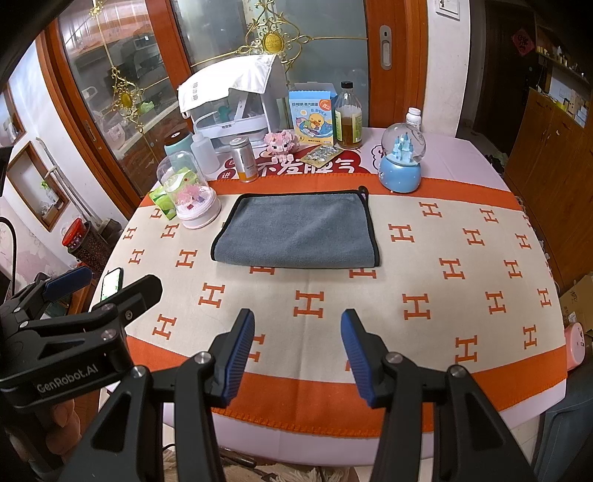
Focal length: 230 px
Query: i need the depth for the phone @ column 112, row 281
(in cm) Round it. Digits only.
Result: 42
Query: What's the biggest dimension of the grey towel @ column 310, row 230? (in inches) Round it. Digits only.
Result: 12
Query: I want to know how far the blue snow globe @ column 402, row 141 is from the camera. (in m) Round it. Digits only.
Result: 0.39
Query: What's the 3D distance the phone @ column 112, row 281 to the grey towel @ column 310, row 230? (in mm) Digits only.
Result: 499
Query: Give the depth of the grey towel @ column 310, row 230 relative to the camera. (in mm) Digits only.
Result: 417
